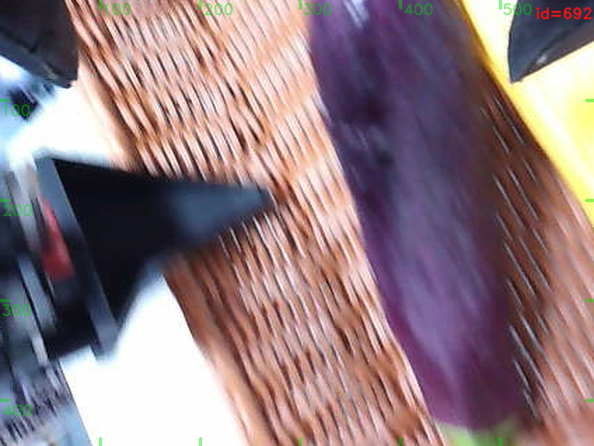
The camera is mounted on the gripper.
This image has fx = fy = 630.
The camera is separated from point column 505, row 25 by 192 mm.
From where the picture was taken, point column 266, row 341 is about 236 mm away.
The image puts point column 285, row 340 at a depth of 239 mm.
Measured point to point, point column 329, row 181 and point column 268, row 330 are 60 mm apart.
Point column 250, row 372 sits 237 mm from the camera.
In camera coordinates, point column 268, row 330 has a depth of 237 mm.
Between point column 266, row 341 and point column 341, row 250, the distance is 44 mm.
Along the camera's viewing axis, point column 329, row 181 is 239 mm out.
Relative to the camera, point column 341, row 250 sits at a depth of 242 mm.
